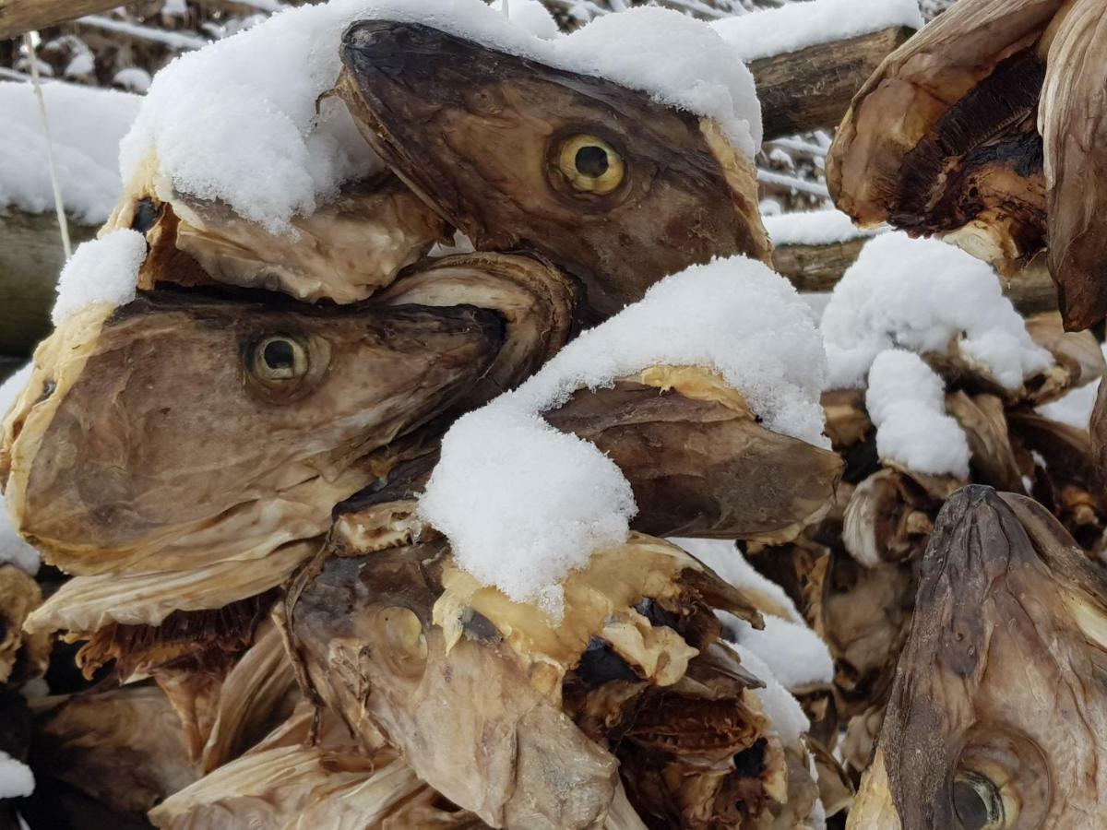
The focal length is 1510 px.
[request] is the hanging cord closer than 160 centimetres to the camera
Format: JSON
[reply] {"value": true}
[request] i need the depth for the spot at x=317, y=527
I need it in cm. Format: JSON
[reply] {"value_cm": 63.6}
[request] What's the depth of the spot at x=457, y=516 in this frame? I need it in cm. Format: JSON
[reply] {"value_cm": 58.6}
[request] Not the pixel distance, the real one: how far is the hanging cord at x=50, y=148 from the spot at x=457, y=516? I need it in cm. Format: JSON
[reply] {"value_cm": 30.6}
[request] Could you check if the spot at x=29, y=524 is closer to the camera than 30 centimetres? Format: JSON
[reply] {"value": false}
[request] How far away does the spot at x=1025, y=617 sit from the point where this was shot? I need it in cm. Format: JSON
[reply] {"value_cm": 53.1}
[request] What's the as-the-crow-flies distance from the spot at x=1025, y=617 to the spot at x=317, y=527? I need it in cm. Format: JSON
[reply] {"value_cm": 28.7}
